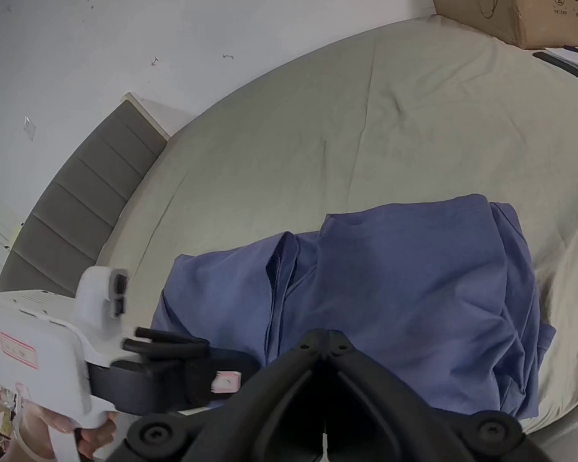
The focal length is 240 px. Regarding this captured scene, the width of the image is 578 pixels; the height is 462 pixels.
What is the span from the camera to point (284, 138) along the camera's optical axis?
0.442 meters

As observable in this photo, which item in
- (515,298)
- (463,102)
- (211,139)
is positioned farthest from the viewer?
(211,139)

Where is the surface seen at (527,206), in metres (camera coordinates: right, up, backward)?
(0.220, 0.023, -0.152)

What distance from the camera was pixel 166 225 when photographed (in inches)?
20.32

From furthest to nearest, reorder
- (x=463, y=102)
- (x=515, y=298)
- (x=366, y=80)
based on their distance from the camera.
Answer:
1. (x=366, y=80)
2. (x=463, y=102)
3. (x=515, y=298)

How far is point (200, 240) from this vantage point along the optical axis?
0.394m

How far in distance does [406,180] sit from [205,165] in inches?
19.64

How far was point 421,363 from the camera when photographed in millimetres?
132

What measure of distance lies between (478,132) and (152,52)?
134.3cm

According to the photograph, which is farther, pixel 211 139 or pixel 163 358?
pixel 211 139

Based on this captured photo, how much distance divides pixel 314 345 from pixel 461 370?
0.374 ft

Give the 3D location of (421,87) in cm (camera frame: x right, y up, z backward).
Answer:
(21.9, 24.9, -32.9)

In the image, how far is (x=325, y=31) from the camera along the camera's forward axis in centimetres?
78.8

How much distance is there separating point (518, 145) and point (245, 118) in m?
0.646

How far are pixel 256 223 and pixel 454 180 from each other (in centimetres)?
25.4

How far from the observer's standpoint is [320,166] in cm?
33.5

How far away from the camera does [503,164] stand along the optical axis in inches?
7.32

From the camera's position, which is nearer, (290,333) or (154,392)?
(154,392)

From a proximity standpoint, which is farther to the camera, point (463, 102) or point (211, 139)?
point (211, 139)

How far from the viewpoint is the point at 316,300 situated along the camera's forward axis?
0.212 metres

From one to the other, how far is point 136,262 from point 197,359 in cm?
46.8

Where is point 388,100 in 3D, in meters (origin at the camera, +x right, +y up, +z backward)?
(0.162, 0.224, -0.352)

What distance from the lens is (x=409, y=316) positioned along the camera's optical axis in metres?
0.158
